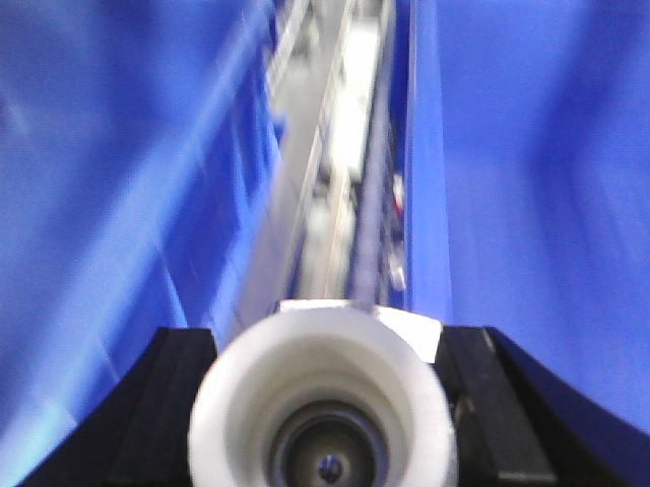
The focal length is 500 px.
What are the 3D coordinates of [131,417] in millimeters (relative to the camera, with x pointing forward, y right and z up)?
(79, -30, -30)

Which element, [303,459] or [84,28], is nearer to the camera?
[303,459]

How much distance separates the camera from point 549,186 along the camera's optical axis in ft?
1.628

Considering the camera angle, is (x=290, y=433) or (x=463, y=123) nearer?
(x=290, y=433)

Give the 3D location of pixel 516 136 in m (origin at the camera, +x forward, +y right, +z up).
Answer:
(0.498, 0.192, 0.090)

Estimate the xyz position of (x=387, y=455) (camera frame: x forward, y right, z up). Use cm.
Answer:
(8.8, 1.1, -4.0)

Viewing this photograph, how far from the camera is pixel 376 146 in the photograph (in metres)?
0.505

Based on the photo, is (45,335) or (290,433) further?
(45,335)

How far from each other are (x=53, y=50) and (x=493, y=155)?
0.447 metres

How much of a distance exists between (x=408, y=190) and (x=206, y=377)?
17.0 centimetres

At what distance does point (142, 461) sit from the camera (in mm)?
71

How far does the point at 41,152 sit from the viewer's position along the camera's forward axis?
0.509 meters

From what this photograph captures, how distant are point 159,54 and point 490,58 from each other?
12.39 inches

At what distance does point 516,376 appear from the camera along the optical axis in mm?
88

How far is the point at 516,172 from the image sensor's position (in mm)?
505

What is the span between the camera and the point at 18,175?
1.601 ft

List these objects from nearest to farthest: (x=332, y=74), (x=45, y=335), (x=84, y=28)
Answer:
(x=45, y=335) < (x=84, y=28) < (x=332, y=74)

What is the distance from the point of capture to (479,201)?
481mm

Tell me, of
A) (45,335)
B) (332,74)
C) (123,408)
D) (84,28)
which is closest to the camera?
(123,408)

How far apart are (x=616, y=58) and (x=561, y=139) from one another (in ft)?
0.293

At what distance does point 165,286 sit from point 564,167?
16.38 inches

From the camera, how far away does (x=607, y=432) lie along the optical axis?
71 mm

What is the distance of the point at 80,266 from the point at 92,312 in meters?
0.257
